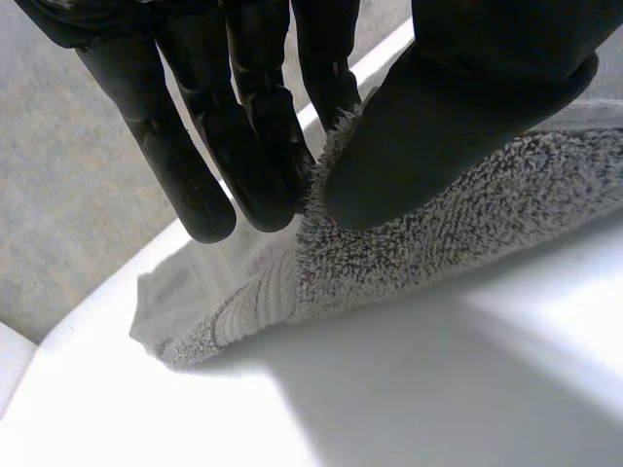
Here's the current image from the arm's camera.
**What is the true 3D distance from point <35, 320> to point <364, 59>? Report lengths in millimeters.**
Best guess: 685 mm.

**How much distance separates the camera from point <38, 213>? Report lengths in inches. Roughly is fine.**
That's 22 in.

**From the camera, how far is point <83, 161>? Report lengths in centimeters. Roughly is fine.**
The camera is 56 cm from point <83, 161>.

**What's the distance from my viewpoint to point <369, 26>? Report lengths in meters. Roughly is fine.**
Close to 0.68 m.

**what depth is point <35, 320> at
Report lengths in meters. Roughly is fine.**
Its depth is about 0.58 m.

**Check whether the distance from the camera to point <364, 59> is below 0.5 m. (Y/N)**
N

